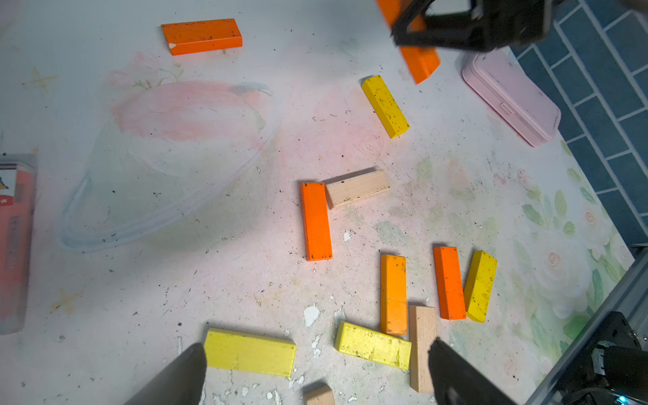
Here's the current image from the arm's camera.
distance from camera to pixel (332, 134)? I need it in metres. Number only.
0.316
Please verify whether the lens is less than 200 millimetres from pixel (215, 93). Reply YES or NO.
NO
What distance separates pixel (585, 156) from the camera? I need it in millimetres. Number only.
499
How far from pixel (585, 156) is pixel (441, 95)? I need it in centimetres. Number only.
40.0
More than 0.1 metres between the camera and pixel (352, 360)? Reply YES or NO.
YES
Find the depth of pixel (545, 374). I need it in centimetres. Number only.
33.0
